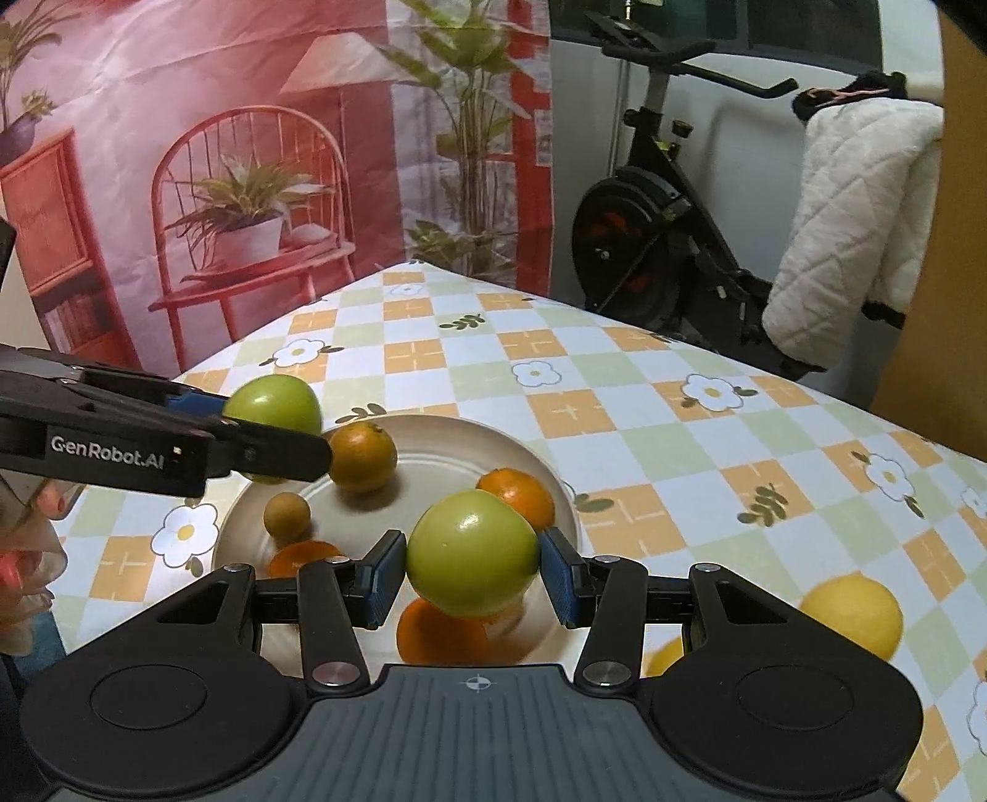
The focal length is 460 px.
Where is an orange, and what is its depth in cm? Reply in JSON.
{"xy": [516, 488], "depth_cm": 22.5}
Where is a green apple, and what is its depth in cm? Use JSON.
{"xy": [470, 564], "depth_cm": 12.9}
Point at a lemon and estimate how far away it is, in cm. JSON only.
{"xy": [838, 599], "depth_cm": 14.9}
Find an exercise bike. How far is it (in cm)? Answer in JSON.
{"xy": [656, 266], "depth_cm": 110.5}
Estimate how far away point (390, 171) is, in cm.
85.0
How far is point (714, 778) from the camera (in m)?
0.04
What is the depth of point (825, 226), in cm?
50.4
